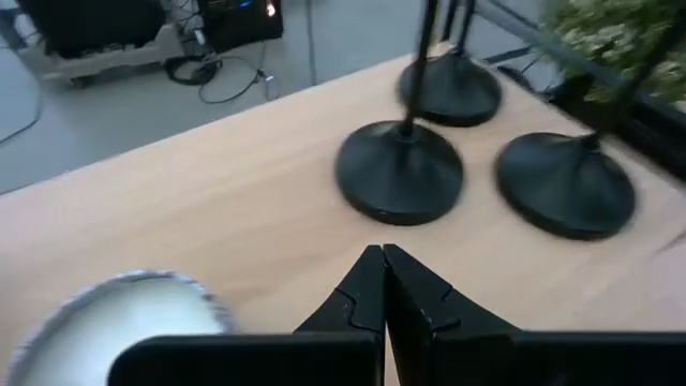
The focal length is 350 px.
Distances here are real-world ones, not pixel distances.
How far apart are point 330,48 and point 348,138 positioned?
7.044 ft

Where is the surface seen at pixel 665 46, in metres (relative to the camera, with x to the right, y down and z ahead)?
(0.113, -0.053, 0.122)

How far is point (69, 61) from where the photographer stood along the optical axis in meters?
1.801

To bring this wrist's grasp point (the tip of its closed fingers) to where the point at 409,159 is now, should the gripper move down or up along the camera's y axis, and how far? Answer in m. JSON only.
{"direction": "up", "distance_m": 0.037}

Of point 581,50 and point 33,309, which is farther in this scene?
point 581,50

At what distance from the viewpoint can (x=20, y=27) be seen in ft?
6.275

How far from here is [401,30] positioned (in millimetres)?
2307

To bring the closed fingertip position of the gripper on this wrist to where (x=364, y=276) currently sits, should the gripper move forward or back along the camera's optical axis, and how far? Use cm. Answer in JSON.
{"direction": "back", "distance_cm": 2.7}

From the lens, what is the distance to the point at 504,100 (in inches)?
8.82

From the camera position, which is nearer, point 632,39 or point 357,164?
point 357,164

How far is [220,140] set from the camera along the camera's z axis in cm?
19.8

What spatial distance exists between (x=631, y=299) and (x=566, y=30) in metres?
0.262

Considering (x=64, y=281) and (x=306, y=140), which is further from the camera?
(x=306, y=140)

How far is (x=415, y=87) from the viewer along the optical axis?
0.142m

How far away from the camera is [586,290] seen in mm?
145

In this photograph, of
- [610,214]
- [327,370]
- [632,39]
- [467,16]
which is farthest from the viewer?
[632,39]

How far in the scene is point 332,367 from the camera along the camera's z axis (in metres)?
0.036

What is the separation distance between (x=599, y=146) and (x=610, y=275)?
58 millimetres

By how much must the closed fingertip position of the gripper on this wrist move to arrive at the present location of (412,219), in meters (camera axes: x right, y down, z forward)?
(0.021, -0.009, 0.052)

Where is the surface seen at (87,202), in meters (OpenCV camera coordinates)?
(-0.127, 0.003, 0.169)

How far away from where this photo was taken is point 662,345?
35 mm

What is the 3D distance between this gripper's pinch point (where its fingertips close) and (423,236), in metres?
0.057

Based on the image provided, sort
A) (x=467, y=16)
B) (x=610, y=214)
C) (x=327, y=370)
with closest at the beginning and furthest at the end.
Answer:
(x=327, y=370) → (x=610, y=214) → (x=467, y=16)

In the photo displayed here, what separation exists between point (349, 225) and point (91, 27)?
7.443ft

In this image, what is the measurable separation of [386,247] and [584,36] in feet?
1.018

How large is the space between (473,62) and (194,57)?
7.145ft

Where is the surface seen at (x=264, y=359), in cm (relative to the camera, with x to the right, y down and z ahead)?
(-0.8, 1.7, 3.6)
